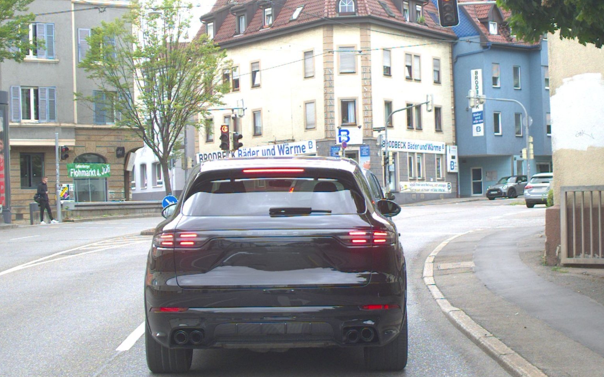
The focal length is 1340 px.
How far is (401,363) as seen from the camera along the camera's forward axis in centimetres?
979

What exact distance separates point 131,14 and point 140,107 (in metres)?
4.95

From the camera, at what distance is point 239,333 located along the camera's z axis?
917cm

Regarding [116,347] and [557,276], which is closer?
[116,347]

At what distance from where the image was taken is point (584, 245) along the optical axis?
19.0m

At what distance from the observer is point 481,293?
16763mm

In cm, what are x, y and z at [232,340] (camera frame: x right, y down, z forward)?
(-48, 104, 924)

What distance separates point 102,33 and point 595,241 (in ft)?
178

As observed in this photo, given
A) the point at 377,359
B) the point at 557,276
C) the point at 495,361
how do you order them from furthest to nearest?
the point at 557,276 > the point at 495,361 > the point at 377,359

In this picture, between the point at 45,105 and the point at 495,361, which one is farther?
the point at 45,105

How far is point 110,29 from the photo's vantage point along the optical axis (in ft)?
216

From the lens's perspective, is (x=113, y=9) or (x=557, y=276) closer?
(x=557, y=276)

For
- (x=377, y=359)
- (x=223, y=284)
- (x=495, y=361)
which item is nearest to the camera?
(x=223, y=284)

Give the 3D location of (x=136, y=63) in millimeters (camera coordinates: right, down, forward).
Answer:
(-8242, -6164, 66595)

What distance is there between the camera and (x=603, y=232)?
18.9m

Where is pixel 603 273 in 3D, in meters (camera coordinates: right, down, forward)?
(4.16, 1.16, 18.53)

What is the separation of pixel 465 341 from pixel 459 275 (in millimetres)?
7203

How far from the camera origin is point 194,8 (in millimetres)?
63727

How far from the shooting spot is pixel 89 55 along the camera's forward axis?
6995 cm

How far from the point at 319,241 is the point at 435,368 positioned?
6.11ft

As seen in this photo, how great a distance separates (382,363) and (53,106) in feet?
195

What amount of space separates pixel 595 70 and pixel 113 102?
1943 inches

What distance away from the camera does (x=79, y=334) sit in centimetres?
1312
